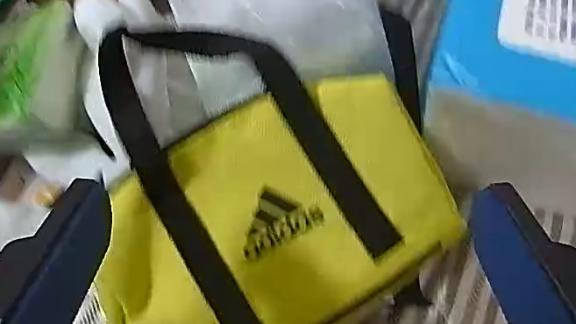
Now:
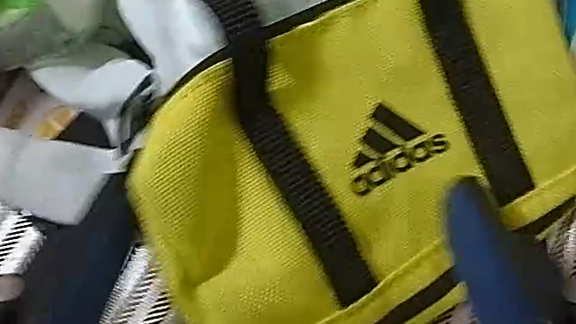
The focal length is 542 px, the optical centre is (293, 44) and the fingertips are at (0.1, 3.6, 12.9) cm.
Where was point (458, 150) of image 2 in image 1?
[332, 217]
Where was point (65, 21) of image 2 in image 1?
[46, 119]
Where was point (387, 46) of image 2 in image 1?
[264, 145]
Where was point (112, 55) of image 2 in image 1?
[86, 143]
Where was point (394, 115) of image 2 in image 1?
[277, 195]
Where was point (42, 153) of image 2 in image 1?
[38, 220]
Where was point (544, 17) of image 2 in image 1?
[393, 111]
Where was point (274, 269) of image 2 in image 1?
[179, 313]
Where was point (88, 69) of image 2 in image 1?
[67, 155]
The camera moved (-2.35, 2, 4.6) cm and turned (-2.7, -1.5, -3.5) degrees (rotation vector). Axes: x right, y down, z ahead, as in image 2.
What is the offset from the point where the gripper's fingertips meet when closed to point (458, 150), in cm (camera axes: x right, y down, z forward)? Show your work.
In image 1: (332, 217)
Lens distortion: small
Corrected for the turn = (332, 217) rotated by (2.7, 1.5, 3.5) degrees = (336, 192)
Parallax in x = 336 − 458 = -122 px
Pixels from centre = 336 − 293 = 43 px
Depth = (focal length × move right − pixels from centre × move ahead) ÷ parallax = (542 × (-2.35) − 43 × 4.6) ÷ (-122) = (-1273.7 − 197.8) ÷ (-122) = -1471.5 ÷ (-122) = 12.1 cm
Right of the camera ≈ 3.9 cm
Down from the camera ≈ 2.5 cm
From the fingertips = (right, down, depth) − fingertips = (3.9, 2.5, 12.1) − (0.1, 3.6, 12.9) = (3.8, -1.1, -0.8) cm
Between the fingers? maybe
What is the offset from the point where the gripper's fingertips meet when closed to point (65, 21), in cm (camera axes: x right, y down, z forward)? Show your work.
In image 1: (46, 119)
Lens distortion: too large to triangulate
Depth ≈ 13.6 cm
Right of the camera ≈ -6.1 cm
Down from the camera ≈ -0.6 cm
From the fingertips = (right, down, depth) − fingertips = (-6.1, -0.6, 13.6) − (0.1, 3.6, 12.9) = (-6.2, -4.2, 0.7) cm
Between the fingers? no
